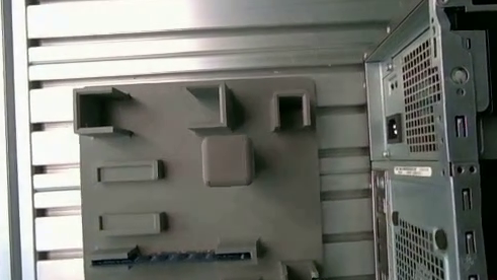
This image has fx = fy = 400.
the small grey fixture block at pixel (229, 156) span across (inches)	1
